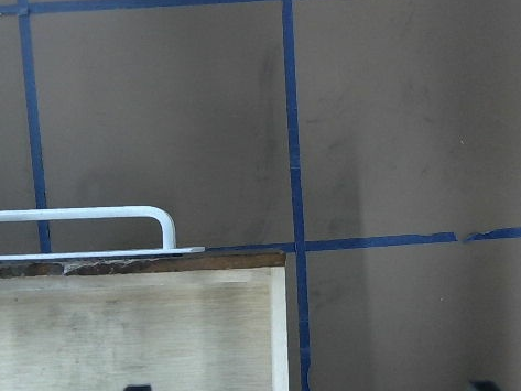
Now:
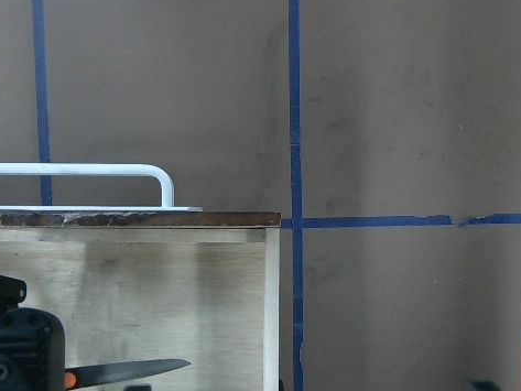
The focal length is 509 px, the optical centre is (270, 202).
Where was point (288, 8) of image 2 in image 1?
[281, 29]
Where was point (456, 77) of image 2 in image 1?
[455, 92]
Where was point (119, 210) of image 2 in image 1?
[120, 257]
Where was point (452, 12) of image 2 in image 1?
[448, 27]
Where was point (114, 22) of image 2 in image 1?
[104, 51]
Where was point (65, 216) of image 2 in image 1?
[65, 266]
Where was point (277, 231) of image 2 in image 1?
[282, 269]
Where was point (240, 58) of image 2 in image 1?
[235, 83]
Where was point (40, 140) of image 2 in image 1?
[34, 175]
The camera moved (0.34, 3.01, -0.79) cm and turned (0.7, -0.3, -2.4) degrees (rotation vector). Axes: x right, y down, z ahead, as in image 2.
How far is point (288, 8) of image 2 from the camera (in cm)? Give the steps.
In image 1: (281, 29)
Lens distortion: small
Corrected for the turn = (281, 29) rotated by (-0.7, 0.3, 2.4) degrees = (291, 37)
Parallax in y = 37 - 8 = 29 px
Pixels from centre = 37 - 202 = -165 px
Depth = (focal length * move down - pixels from centre * move ahead) / parallax = (509 * 3.01 - (-165) * (-0.79)) / 29 = (1532.09 - 130.35) / 29 = 1401.74 / 29 = 48.3 cm
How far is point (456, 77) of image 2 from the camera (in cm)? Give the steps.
In image 1: (455, 92)
Lens distortion: small
Corrected for the turn = (455, 92) rotated by (-0.7, 0.3, 2.4) degrees = (462, 106)
Parallax in y = 106 - 77 = 29 px
Pixels from centre = 106 - 202 = -96 px
Depth = (focal length * move down - pixels from centre * move ahead) / parallax = (509 * 3.01 - (-96) * (-0.79)) / 29 = (1532.09 - 75.84) / 29 = 1456.25 / 29 = 50.2 cm
